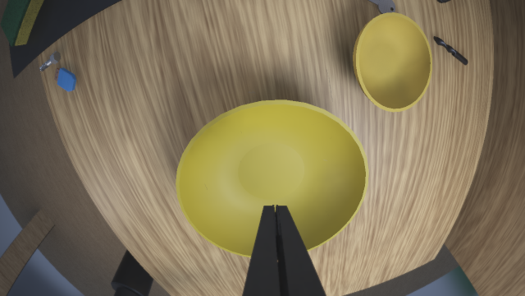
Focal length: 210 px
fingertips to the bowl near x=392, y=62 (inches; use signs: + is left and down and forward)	-5, -3, +4
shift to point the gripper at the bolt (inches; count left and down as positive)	+9, -4
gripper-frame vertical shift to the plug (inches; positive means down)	-3
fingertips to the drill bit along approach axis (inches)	4
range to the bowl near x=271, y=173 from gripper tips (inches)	4
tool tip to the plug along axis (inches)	3
